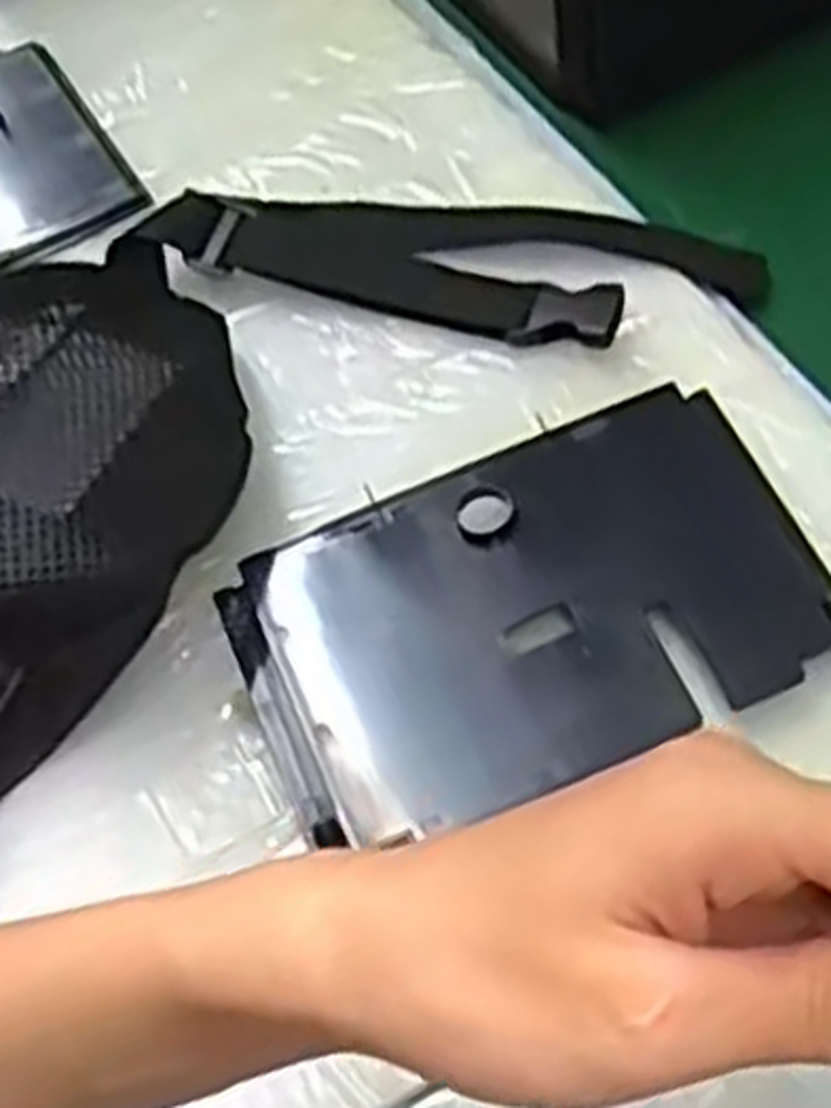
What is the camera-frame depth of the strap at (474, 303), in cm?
56.9
